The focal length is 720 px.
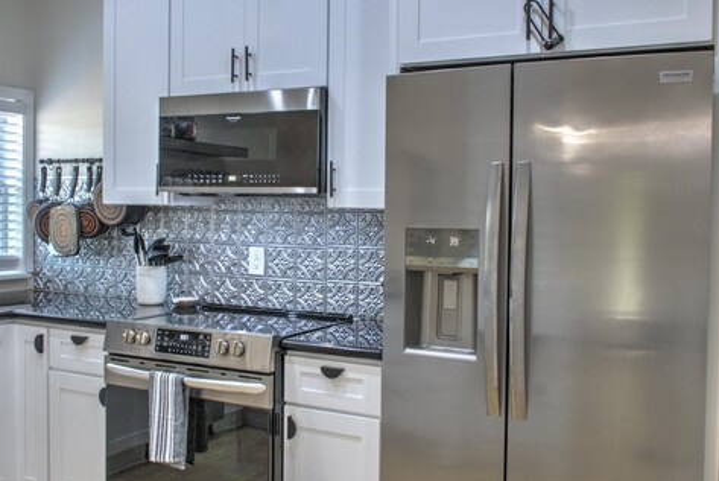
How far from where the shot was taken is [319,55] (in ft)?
9.14

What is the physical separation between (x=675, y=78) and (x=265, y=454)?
175 cm

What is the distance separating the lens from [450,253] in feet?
7.09

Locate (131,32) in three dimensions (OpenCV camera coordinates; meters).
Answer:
(-1.03, -0.94, 3.19)

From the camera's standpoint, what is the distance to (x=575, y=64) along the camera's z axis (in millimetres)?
2008

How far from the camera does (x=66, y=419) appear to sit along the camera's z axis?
306 cm

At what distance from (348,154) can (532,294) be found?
0.99m

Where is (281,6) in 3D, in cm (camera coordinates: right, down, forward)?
(-31, -93, 285)

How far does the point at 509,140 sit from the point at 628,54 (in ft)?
1.32

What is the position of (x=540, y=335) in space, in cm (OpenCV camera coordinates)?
(50, 26, 205)

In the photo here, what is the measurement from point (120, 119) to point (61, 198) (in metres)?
0.81

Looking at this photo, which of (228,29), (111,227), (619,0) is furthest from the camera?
(111,227)

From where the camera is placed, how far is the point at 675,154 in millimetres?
1920

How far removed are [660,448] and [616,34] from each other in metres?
1.13

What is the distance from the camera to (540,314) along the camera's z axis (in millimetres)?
2045

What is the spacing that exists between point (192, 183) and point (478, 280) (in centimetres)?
139

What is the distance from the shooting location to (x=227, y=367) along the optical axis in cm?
257

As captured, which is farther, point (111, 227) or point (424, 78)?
point (111, 227)

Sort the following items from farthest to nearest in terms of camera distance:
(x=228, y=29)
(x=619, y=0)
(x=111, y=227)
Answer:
(x=111, y=227) > (x=228, y=29) > (x=619, y=0)

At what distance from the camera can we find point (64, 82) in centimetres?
378

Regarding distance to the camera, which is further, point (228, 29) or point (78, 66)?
point (78, 66)

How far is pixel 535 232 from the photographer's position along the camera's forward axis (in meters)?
2.04
